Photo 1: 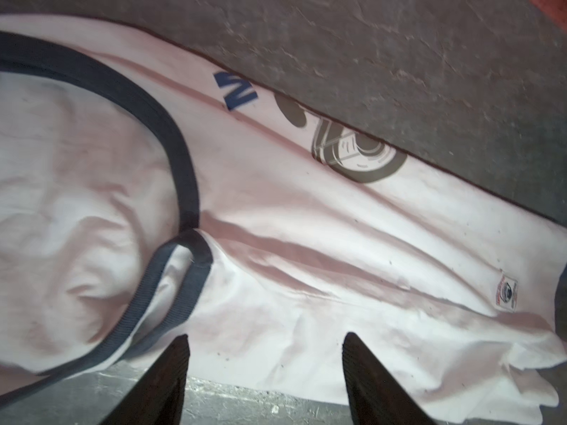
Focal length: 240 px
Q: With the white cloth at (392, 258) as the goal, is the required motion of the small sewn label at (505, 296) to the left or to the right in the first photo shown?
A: left
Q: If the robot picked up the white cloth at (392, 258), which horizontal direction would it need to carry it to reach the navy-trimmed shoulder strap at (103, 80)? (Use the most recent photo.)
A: left
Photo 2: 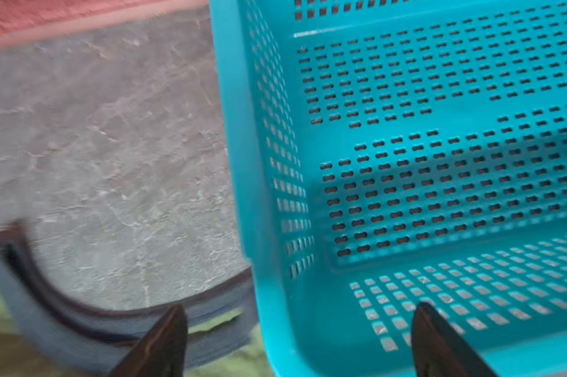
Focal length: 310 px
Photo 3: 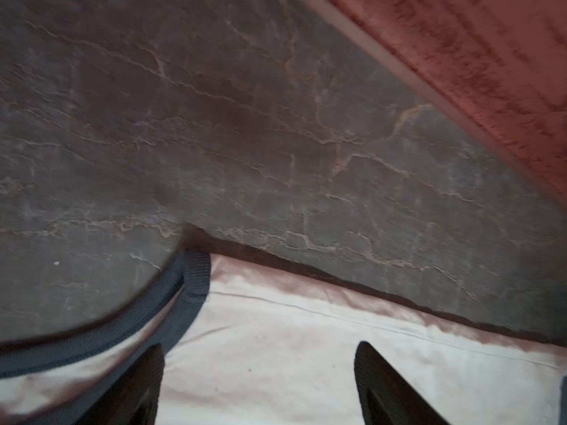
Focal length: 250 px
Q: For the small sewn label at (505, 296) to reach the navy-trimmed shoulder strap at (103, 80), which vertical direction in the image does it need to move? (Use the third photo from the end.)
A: up
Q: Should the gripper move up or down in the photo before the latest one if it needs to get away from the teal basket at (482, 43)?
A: down
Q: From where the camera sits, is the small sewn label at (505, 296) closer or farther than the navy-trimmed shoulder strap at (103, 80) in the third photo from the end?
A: farther
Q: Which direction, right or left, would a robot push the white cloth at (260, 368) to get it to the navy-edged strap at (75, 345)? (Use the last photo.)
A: left
